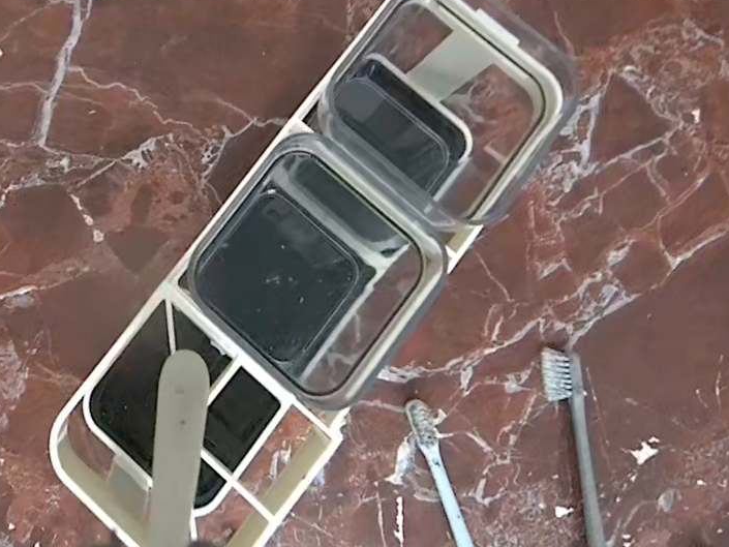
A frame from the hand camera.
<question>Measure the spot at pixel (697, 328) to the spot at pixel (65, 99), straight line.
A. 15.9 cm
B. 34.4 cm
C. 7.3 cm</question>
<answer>B.</answer>
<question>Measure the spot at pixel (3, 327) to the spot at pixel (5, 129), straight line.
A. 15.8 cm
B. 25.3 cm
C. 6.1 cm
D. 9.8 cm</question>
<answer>D.</answer>
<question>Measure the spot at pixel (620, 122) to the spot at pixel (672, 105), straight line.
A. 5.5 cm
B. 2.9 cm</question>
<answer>B.</answer>
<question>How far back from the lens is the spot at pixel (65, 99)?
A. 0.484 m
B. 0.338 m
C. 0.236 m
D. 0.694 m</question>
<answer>B.</answer>
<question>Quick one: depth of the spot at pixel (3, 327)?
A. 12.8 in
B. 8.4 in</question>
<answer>A.</answer>
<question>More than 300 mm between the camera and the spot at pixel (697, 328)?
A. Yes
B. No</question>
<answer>A.</answer>
